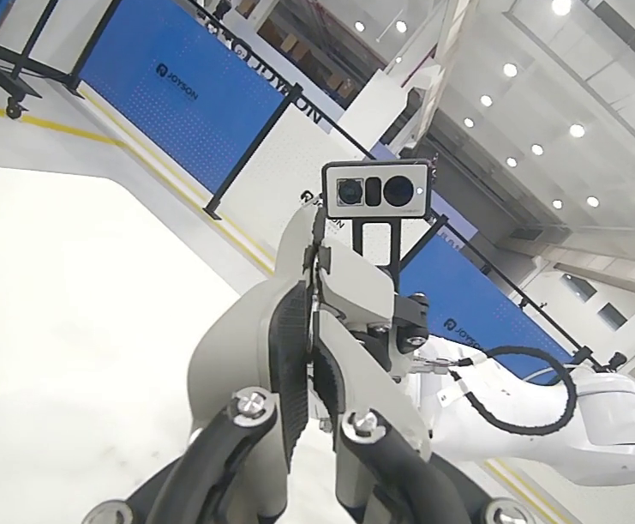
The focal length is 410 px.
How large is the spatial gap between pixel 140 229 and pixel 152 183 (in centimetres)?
252.3

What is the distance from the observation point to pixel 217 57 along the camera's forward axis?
10.243ft

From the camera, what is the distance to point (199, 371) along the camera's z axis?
3.78 inches

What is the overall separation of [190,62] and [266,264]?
155.1 cm

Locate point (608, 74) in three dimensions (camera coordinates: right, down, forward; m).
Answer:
(2.738, -1.769, 3.953)

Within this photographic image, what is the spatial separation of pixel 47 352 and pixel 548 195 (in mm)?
6888

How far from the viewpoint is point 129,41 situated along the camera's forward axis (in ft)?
10.324

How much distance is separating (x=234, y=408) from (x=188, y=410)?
0.320 m

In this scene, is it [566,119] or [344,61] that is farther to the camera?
[344,61]

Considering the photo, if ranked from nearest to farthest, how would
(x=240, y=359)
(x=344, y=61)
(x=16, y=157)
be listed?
(x=240, y=359) → (x=16, y=157) → (x=344, y=61)

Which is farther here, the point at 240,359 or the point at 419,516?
the point at 240,359

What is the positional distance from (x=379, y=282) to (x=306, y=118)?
10.360 ft

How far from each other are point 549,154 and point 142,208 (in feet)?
20.124

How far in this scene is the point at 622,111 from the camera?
4214 mm

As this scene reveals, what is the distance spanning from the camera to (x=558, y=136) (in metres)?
5.229

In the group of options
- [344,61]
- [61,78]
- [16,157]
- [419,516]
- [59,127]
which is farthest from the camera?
[344,61]

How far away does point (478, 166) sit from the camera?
618.9 centimetres

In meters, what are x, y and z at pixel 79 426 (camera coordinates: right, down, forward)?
(-0.169, 0.115, 0.274)

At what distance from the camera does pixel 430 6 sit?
15.988 ft

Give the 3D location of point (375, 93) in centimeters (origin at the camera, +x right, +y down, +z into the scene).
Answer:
(69.3, -198.7, 514.4)

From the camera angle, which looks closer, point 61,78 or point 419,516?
point 419,516

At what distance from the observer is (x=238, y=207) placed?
332.6 centimetres

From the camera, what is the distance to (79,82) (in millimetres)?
3220
